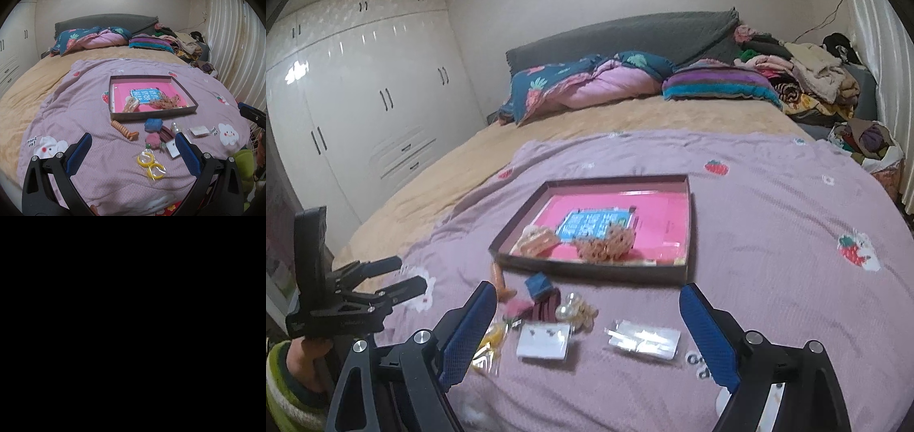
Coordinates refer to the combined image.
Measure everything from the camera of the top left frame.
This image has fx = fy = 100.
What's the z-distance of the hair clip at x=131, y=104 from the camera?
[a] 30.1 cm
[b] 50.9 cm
a
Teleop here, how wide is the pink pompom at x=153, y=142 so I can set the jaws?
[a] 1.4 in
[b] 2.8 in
a
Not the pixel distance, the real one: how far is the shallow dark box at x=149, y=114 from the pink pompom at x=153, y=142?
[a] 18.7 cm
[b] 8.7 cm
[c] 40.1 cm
b
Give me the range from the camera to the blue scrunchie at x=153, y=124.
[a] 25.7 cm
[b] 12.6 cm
a
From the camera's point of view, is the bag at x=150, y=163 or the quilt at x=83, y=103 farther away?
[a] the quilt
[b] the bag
a
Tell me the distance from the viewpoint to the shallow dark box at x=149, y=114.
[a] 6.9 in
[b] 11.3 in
b
